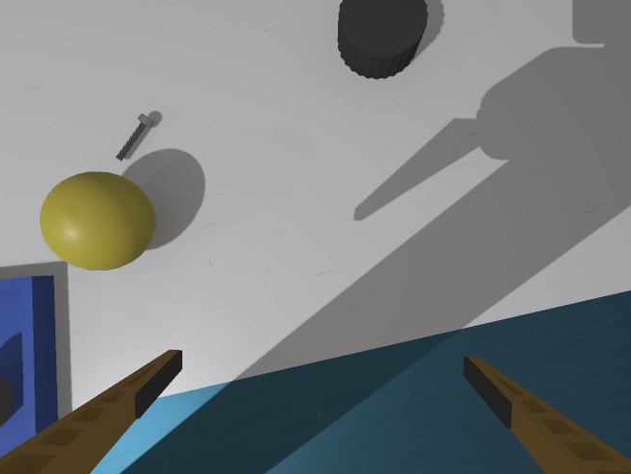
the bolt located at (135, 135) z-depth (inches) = 9.0
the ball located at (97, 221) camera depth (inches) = 7.0
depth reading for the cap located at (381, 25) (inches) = 8.2
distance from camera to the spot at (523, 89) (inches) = 8.9
